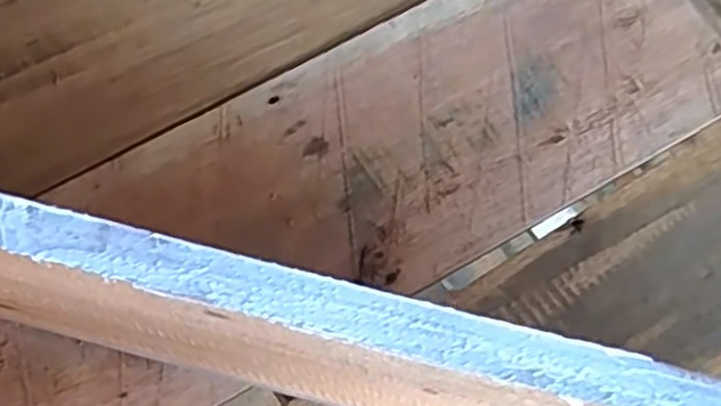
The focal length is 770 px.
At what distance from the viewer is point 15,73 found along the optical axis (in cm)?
51.5

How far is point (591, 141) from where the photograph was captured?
21.96 inches

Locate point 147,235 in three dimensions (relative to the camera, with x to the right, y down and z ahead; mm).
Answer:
(-85, 13, 300)

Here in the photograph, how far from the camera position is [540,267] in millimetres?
524

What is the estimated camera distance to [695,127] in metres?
0.579

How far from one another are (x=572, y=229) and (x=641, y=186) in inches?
2.37

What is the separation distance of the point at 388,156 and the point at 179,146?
14.0cm

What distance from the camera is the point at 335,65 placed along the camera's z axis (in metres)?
0.553

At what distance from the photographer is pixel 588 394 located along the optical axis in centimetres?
30.6

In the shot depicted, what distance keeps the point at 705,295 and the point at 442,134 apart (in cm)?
20.6

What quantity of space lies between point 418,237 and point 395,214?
2.1 centimetres

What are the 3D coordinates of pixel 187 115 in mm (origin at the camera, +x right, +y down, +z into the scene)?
(-119, -58, 524)

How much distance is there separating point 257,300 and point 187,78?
277 millimetres

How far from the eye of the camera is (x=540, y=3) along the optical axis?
59.4cm

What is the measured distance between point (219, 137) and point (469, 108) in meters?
0.173

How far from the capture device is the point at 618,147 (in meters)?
0.561

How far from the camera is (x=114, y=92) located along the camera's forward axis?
0.522 meters

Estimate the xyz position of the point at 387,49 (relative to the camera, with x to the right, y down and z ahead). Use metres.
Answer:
(0.016, -0.104, 0.563)
